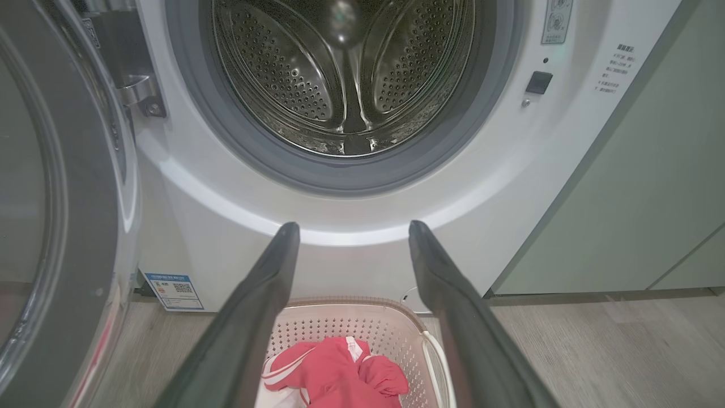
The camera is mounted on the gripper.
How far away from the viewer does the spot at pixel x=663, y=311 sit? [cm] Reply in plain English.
71.5 cm, roughly.

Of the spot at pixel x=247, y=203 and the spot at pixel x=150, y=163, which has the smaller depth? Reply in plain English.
The spot at pixel x=150, y=163 sits closer.

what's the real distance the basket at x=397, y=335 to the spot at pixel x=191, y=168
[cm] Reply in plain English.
Somewhere around 39.9 cm.

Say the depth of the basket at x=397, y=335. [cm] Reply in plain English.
About 46.8 cm from the camera.

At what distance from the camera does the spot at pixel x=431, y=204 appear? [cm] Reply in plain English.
Around 40.2 cm.

